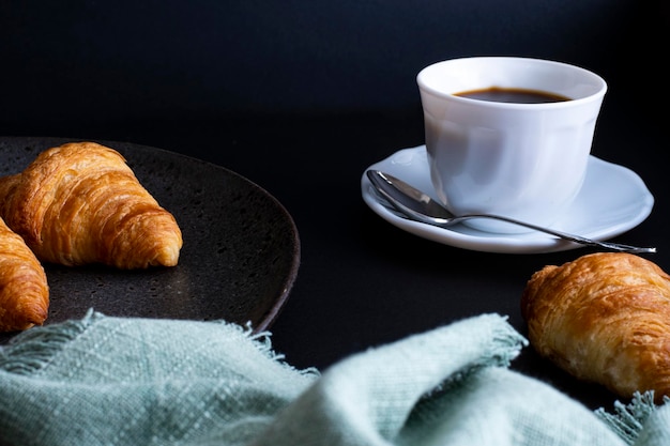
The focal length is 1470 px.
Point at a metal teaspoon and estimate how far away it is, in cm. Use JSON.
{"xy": [445, 218], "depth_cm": 69.9}
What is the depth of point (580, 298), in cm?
57.7
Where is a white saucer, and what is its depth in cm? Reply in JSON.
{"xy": [583, 218], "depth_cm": 69.5}
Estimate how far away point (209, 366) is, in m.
0.515
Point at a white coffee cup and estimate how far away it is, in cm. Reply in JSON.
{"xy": [508, 138], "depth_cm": 66.6}
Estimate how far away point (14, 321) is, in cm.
60.1
